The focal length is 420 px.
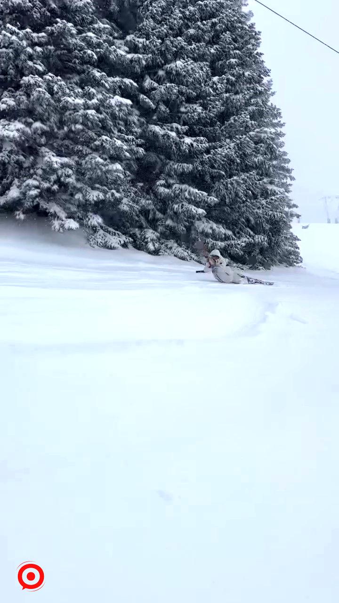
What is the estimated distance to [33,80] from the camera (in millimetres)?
10008

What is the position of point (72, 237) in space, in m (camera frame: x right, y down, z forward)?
(-2.67, -1.78, 11.60)

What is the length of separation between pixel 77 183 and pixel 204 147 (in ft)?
13.2

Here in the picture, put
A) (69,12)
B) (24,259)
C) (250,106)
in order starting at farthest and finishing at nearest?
(250,106) → (69,12) → (24,259)

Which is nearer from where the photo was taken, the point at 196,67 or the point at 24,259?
the point at 24,259

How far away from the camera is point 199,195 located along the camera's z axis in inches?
480

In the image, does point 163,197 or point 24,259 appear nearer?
point 24,259

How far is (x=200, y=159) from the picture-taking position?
498 inches

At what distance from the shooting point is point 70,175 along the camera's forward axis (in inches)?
422

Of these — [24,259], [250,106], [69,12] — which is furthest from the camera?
[250,106]

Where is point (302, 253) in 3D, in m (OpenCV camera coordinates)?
(9.26, -3.34, 29.33)

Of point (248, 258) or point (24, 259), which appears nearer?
point (24, 259)

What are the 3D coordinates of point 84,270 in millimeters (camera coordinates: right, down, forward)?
(-1509, -545, 7414)

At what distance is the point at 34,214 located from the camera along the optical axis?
11.5 m

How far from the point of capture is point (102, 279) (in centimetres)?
640

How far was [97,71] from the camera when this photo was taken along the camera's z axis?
11141mm

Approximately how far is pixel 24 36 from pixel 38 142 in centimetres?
247

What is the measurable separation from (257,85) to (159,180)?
15.7 feet

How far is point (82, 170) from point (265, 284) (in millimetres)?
5794

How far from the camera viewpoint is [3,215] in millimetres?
11734

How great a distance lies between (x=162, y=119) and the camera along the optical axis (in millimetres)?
13031

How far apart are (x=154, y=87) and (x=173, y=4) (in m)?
2.72

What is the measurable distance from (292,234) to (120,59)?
29.4 ft
